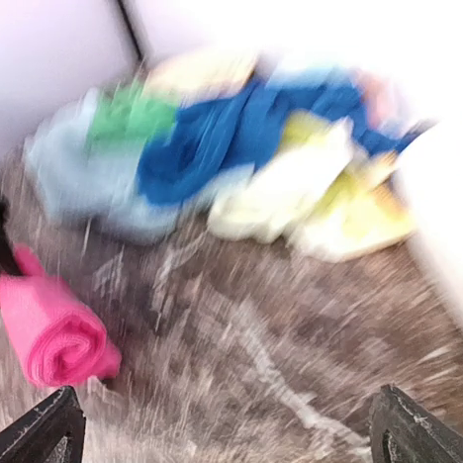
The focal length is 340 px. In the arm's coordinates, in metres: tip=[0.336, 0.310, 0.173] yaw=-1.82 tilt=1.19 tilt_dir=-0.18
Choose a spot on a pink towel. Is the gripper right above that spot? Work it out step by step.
Pink towel: at (57, 335)
Spot straight below the gripper: (264, 454)
Error right in the picture ≈ -0.124 m
Error up in the picture ≈ 0.061 m
Picture right, in the arm's axes = (cos(yaw), sin(yaw)) = (cos(-1.82), sin(-1.82)) = (-0.247, -0.969)
Picture up, in the arm's axes = (-sin(yaw), cos(yaw)) = (0.969, -0.247)
Move = error right × picture right + error up × picture up = -0.124 × (-0.247, -0.969) + 0.061 × (0.969, -0.247) = (0.090, 0.105) m
Goal = tip + move = (0.336, 0.310) + (0.090, 0.105) = (0.426, 0.415) m
Length of the move = √(0.090² + 0.105²) = 0.138 m
Lined up (within 0.02 m)? 0.138 ≥ 0.02, so no
